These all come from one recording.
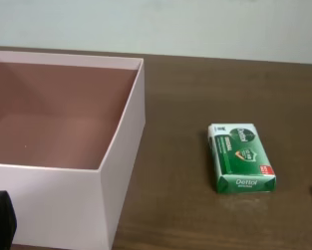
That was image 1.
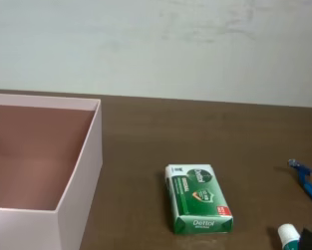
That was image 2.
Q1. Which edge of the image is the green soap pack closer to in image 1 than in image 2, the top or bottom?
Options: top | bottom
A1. top

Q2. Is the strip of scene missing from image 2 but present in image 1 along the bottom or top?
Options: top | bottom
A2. bottom

